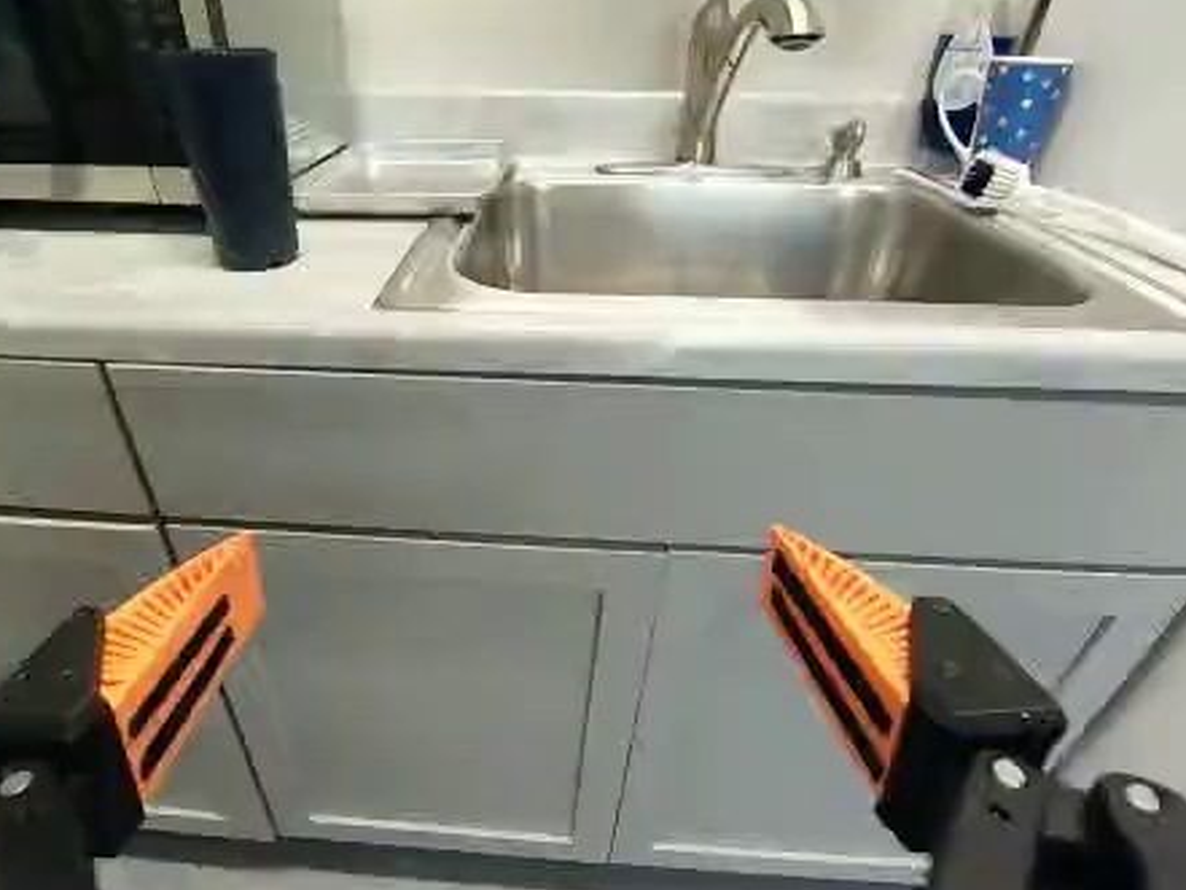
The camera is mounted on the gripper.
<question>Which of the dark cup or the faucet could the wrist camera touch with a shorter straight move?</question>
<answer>the dark cup</answer>
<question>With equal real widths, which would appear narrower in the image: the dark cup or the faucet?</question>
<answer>the faucet</answer>
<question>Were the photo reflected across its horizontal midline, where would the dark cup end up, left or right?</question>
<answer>left</answer>
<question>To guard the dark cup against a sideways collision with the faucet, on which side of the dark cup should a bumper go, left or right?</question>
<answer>right</answer>
